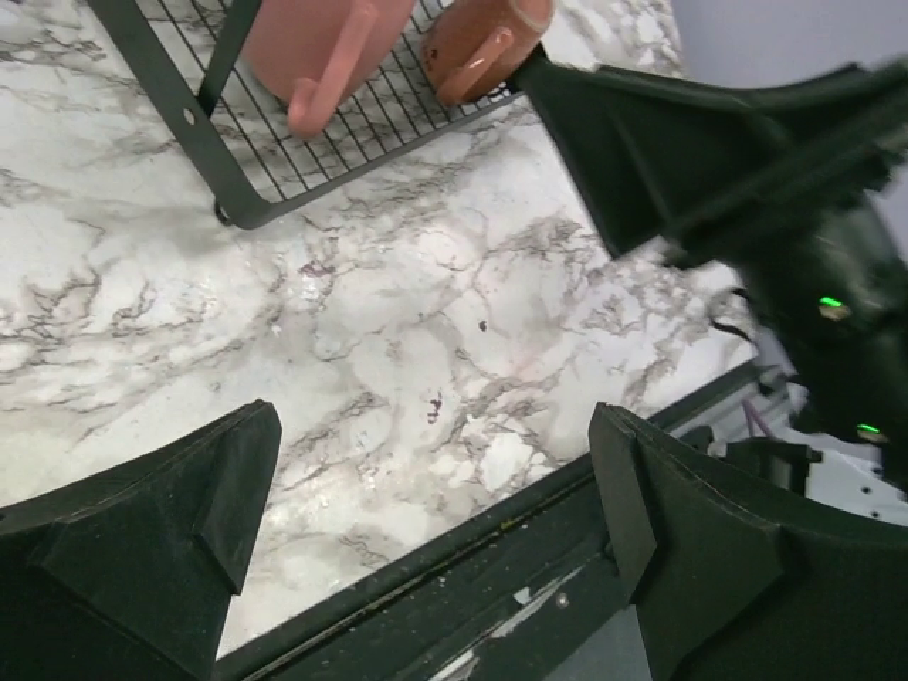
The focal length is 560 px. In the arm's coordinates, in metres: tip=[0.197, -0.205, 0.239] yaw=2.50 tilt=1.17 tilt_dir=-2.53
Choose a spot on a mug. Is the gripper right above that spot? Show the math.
Mug: at (477, 43)
Going straight down, the gripper lands at: (222, 439)
Offset right in the image ≈ 0.127 m
Offset up in the image ≈ 0.272 m
Image right, in the arm's axes = (cos(yaw), sin(yaw)) = (cos(2.50), sin(2.50)) = (-0.801, 0.598)
Image up, in the arm's axes = (-sin(yaw), cos(yaw)) = (-0.598, -0.801)
Move = offset right × image right + offset up × image up = 0.127 × (-0.801, 0.598) + 0.272 × (-0.598, -0.801) = (-0.264, -0.142) m
Target = tip + move = (0.197, -0.205) + (-0.264, -0.142) = (-0.067, -0.347) m
Distance to move = √((-0.264)² + (-0.142)²) = 0.300 m
Lined up (within 0.02 m)? 0.300 ≥ 0.02, so no
